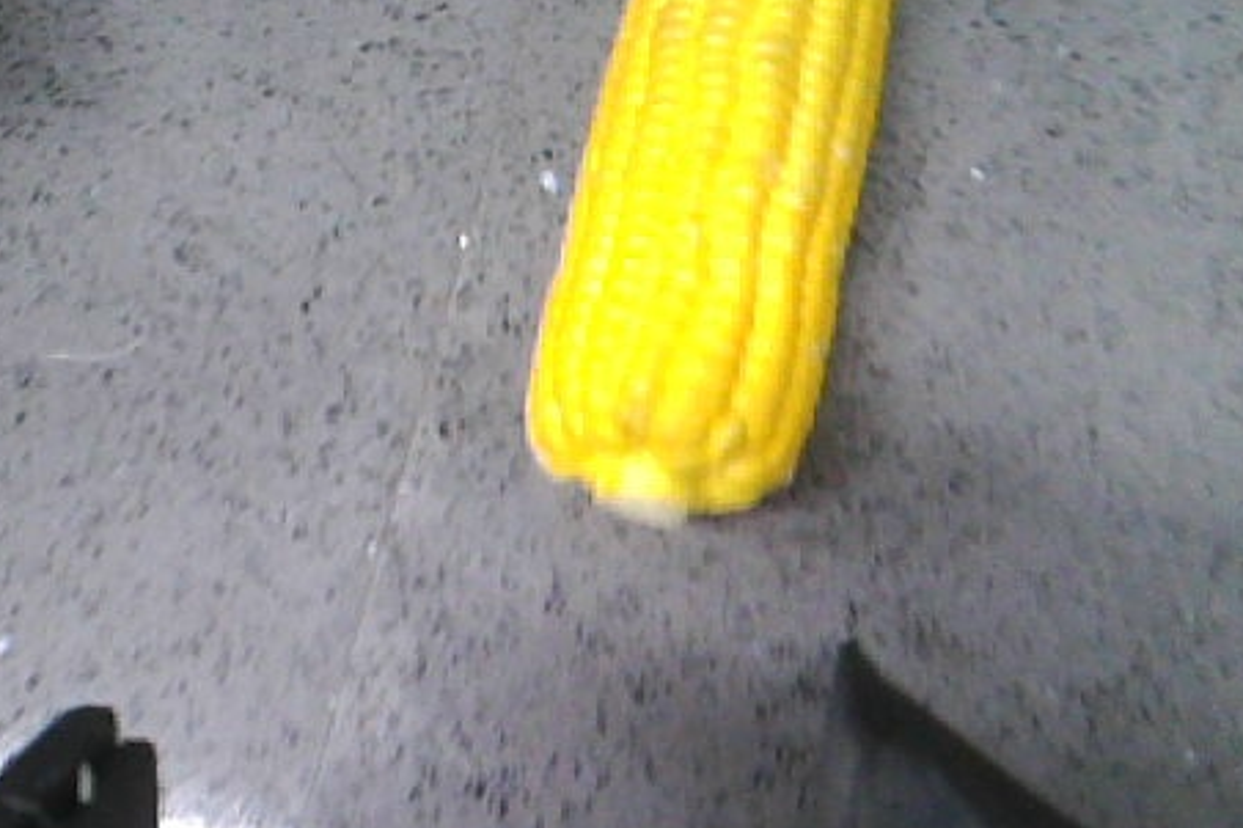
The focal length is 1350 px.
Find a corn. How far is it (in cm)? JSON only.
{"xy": [688, 325], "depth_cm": 21.6}
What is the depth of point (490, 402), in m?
0.265
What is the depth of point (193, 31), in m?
0.288
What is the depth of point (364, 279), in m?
0.272
